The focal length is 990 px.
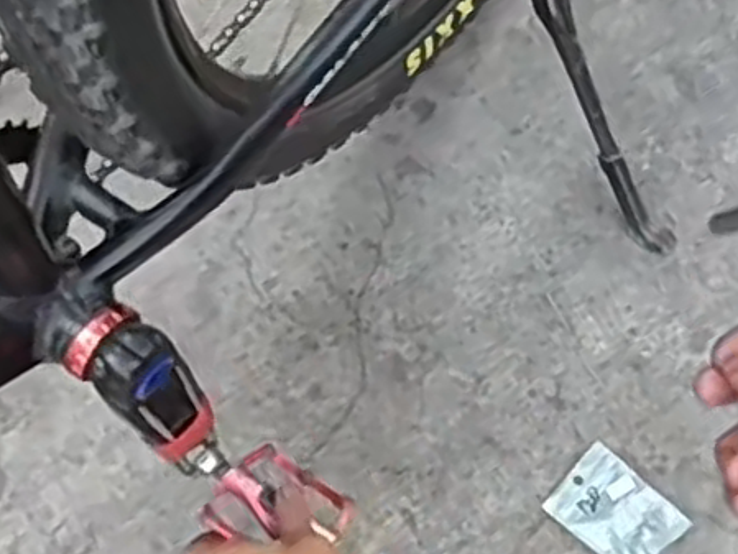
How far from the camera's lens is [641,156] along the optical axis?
82.0cm

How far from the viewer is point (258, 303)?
86.0 cm

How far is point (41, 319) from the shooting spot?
52.3cm

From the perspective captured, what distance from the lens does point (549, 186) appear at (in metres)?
0.831

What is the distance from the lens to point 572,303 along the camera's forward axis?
2.633ft

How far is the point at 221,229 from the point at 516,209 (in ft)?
0.830

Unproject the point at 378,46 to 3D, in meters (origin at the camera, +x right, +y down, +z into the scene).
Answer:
(0.009, -0.170, 0.735)

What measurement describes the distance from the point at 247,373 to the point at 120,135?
16.42 inches

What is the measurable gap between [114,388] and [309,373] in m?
0.318

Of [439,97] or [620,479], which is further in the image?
[439,97]

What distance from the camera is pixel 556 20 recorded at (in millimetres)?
627

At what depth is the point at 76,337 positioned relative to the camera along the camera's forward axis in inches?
20.77

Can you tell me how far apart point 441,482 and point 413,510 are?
31 millimetres

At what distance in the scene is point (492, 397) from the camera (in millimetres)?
802

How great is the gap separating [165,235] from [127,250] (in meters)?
0.021

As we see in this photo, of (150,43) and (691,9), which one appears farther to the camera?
(691,9)

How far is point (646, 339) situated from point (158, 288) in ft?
1.366

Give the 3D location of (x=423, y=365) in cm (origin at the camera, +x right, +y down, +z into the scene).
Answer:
(4.7, 7.3, 82.2)

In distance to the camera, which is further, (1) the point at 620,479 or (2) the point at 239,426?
(2) the point at 239,426

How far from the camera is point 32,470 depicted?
0.869 m

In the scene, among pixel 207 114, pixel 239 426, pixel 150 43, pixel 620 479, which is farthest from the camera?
pixel 239 426

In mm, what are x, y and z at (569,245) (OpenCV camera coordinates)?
(169, -26, 815)

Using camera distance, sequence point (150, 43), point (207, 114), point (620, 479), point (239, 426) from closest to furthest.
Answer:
point (150, 43) → point (207, 114) → point (620, 479) → point (239, 426)
